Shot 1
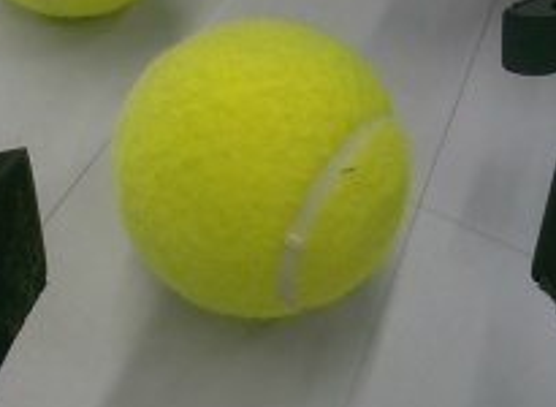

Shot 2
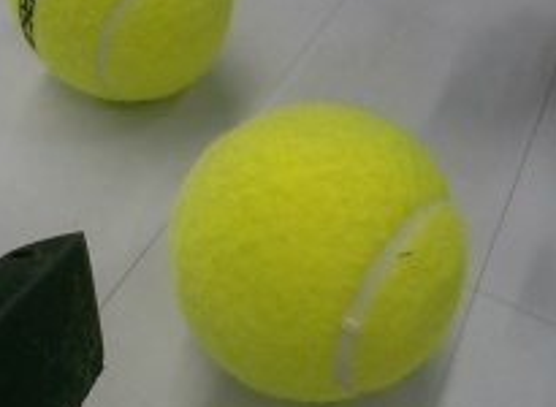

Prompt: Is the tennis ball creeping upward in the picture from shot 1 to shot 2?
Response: no

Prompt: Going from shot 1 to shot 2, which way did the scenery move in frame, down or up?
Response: down

